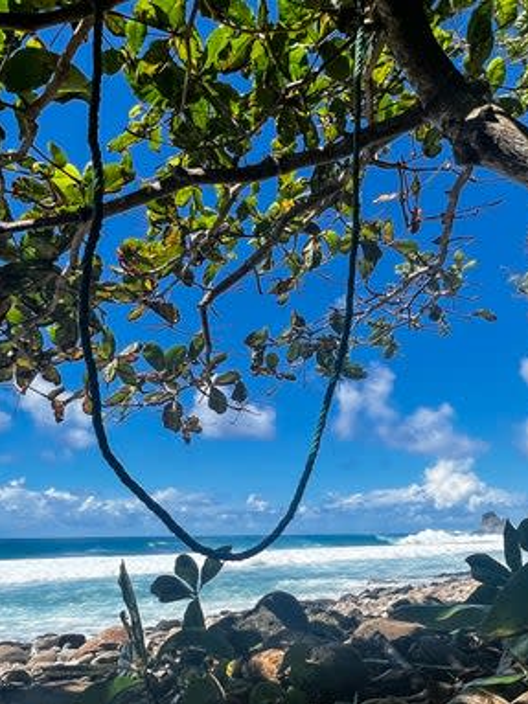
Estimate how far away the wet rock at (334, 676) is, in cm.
154.1
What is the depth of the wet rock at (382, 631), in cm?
216.0
